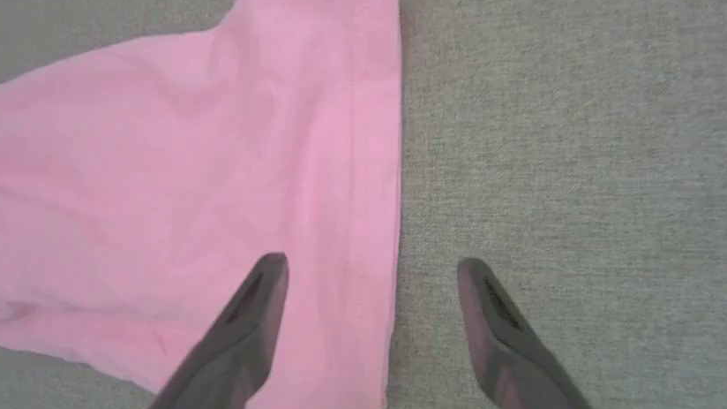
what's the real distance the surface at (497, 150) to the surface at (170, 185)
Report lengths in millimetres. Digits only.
133
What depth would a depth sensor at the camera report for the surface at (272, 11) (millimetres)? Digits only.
166
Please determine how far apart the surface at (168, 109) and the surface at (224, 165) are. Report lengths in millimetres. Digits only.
44
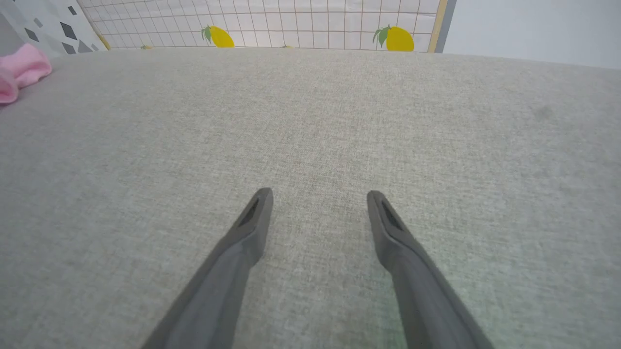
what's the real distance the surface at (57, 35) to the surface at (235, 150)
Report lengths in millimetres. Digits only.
1453
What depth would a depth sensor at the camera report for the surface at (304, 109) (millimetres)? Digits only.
174
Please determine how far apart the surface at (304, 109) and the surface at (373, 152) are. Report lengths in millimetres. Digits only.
64
